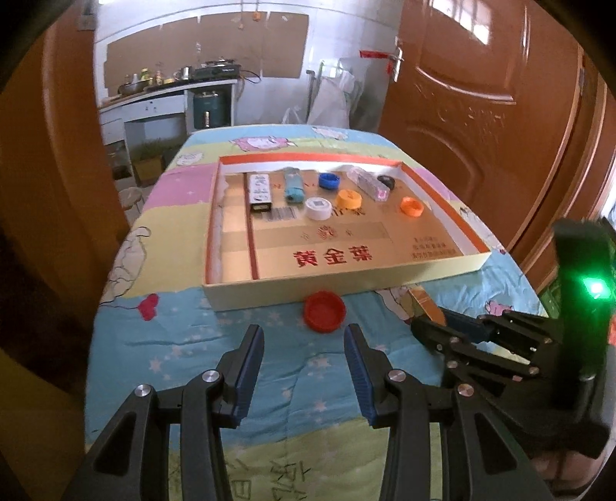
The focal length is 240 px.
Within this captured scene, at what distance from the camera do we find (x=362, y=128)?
143.3 cm

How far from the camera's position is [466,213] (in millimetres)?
343

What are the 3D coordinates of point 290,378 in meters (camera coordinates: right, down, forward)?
(-0.010, 0.072, 0.144)

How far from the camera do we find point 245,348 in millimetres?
96

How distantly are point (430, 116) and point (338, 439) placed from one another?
0.956 m

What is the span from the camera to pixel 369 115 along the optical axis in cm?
133.9

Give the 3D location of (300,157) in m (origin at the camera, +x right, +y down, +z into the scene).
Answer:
(-0.009, -0.164, 0.318)

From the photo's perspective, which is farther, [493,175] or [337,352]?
[493,175]

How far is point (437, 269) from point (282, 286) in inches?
5.84

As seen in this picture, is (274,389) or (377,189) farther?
(377,189)

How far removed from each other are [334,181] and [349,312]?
0.190m

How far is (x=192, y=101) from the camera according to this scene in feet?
3.863

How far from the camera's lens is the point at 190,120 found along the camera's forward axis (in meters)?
1.265

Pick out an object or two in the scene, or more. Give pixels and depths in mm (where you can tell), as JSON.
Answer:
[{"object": "teal tube", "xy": [292, 187], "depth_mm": 273}, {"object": "clear box", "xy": [367, 183]}, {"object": "gold box", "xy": [423, 303], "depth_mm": 175}, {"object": "red cap", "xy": [324, 311], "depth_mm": 174}, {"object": "quilt-covered table", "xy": [161, 347], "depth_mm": 141}, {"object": "white-and-black box", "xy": [260, 190], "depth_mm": 263}]

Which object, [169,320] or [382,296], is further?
[382,296]

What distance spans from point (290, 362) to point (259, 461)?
71mm

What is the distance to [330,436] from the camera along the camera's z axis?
120 mm

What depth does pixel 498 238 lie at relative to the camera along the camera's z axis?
0.502m
